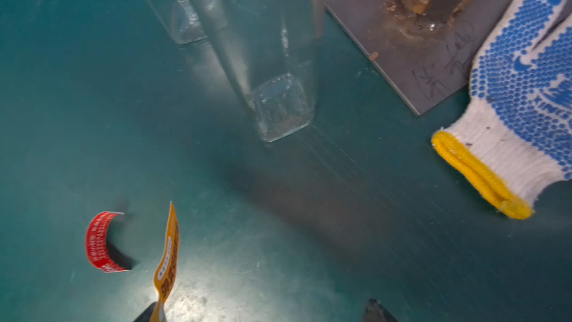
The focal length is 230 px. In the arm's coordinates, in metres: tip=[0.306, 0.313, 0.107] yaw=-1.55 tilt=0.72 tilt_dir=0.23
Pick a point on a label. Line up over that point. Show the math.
Label: pixel (97, 229)
Where the gripper would land: (280, 281)
Error right in the image ≈ -0.167 m
Error up in the image ≈ 0.039 m
Image right, in the arm's axes = (cos(yaw), sin(yaw)) = (cos(-1.55), sin(-1.55)) = (0.021, -1.000)
Image up, in the arm's axes = (-sin(yaw), cos(yaw)) = (1.000, 0.021)
Move = error right · image right + error up · image up = -0.167 · (0.021, -1.000) + 0.039 · (1.000, 0.021) = (0.035, 0.168) m
Goal = tip + move = (0.306, 0.313) + (0.035, 0.168) = (0.341, 0.481) m
Distance to move = √(0.035² + 0.168²) = 0.172 m
Already lined up (within 0.02 m)? 0.172 ≥ 0.02, so no
